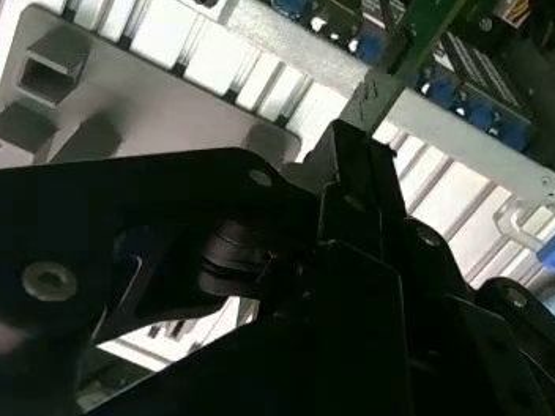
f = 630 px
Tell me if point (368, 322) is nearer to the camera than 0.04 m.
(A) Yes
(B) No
B
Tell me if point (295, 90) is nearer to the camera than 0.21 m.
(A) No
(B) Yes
A
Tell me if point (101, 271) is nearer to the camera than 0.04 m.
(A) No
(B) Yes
A
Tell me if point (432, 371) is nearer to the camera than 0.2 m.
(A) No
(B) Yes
B
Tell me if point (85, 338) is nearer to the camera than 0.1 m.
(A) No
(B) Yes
B
